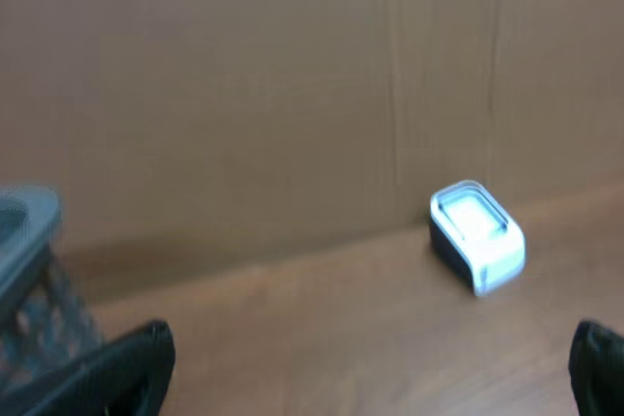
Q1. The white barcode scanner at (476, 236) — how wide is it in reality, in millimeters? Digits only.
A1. 108

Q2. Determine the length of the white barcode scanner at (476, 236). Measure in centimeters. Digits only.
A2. 15.5

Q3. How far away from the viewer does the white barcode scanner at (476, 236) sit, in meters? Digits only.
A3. 0.490

